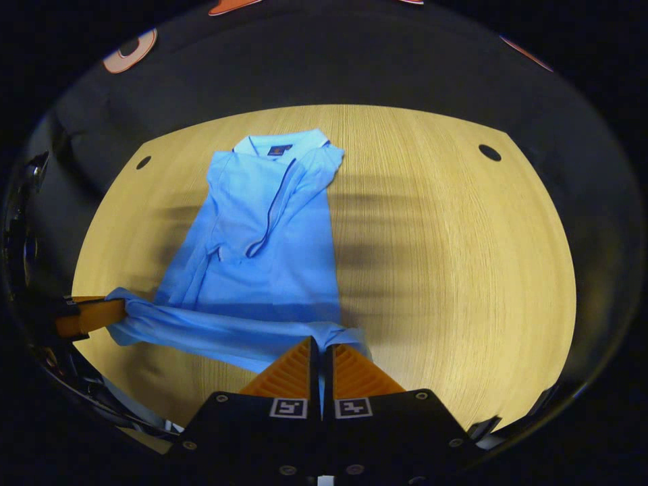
Input: Depth reading at the spot at (169, 255)?
Output: Approximately 26.4 cm
Input: I'm wondering how far the spot at (244, 94) is from the spot at (169, 255).
Output: Approximately 44.9 cm
Input: Tell me the distance from the viewpoint to the spot at (391, 294).
Output: Approximately 21.9 cm
